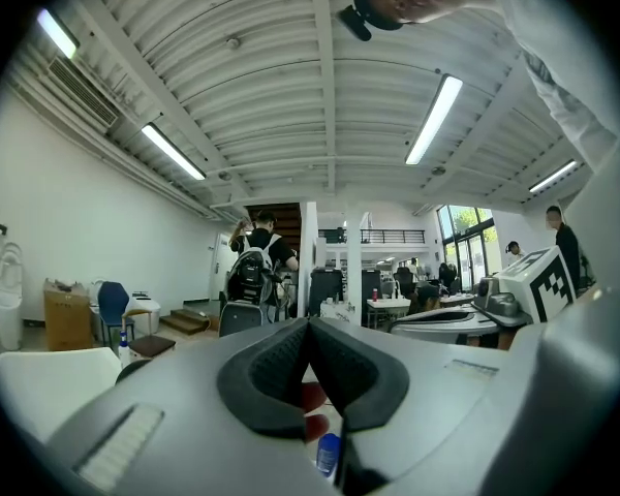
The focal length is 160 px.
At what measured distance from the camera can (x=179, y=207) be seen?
115.07 inches

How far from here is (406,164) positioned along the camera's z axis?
2.085m

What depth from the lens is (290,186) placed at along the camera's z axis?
2.984 m

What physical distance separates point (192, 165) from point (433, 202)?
14.255ft

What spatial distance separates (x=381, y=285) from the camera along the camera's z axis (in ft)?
9.063

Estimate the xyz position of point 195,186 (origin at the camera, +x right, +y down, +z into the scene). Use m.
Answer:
(-2.538, -1.344, 2.859)

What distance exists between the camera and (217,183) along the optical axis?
2.835m

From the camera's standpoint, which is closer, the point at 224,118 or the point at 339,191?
the point at 224,118

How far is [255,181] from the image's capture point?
2.842 metres

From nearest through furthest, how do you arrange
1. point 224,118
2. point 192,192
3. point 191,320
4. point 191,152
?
point 224,118 < point 191,152 < point 191,320 < point 192,192

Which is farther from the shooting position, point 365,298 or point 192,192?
point 192,192

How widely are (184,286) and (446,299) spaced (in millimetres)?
5451

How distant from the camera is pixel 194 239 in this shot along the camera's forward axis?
3.503 m

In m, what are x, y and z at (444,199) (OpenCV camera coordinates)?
(2.825, -0.980, 2.572)

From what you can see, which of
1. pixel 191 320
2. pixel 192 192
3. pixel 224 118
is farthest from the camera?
pixel 192 192

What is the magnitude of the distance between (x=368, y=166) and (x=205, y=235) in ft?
14.192

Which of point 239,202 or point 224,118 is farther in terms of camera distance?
point 239,202

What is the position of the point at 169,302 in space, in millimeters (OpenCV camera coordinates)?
(-3137, 1255, 2727)

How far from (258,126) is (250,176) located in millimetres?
1168

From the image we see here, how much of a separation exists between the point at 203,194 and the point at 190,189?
32.6 cm

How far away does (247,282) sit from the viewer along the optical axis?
3.869ft

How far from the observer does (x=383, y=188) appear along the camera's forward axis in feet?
9.163

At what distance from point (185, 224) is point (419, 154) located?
15.380 feet
